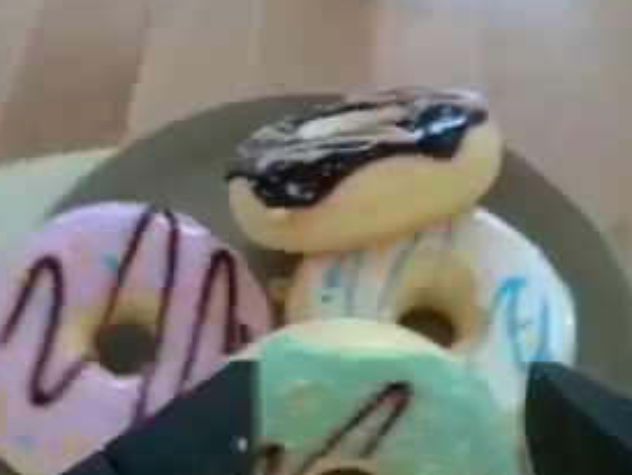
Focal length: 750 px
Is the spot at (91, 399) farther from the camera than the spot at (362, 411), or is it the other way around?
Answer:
spot at (91, 399)
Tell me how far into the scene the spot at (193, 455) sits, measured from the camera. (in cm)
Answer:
7.3
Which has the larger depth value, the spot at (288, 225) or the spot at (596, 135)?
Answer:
spot at (596, 135)
